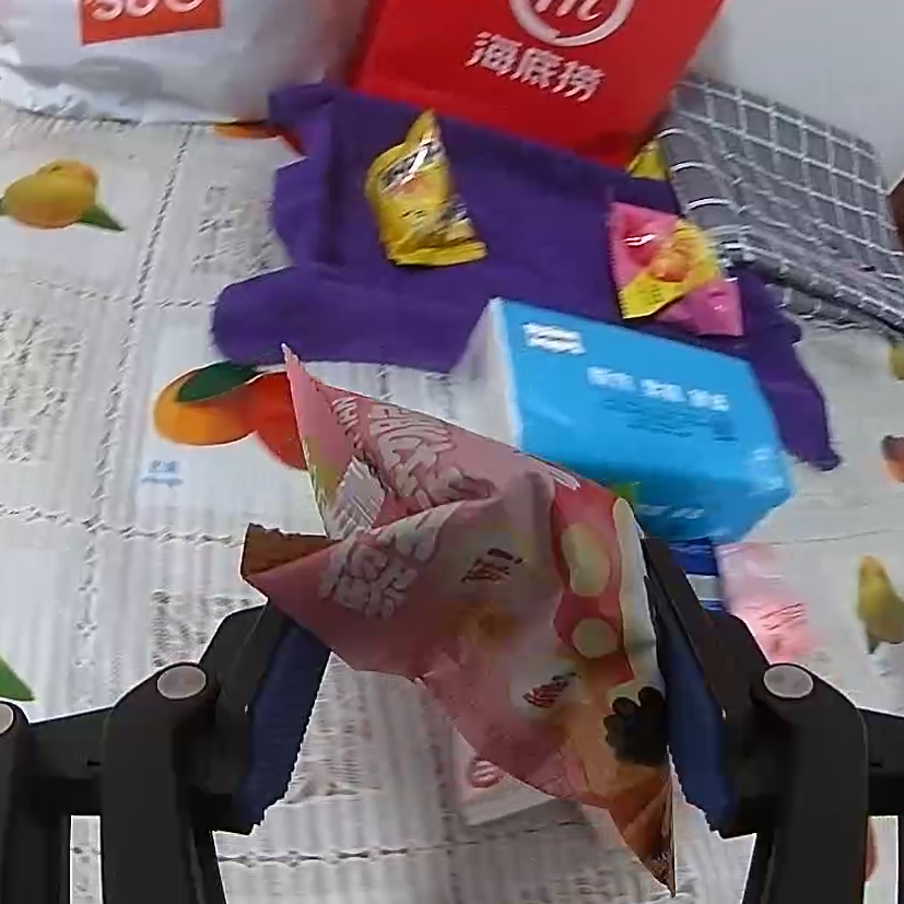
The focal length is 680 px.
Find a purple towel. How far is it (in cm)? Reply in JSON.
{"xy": [539, 206], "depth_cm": 47.3}
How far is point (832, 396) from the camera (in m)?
0.48
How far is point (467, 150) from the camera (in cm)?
45.7
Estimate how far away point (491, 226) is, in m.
0.43
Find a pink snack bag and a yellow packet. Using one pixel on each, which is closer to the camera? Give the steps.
Pink snack bag: pixel (479, 571), depth ≈ 8.8 cm
Yellow packet: pixel (424, 221), depth ≈ 36.3 cm
Depths: 8.8 < 36.3
Closer to the camera: pink snack bag
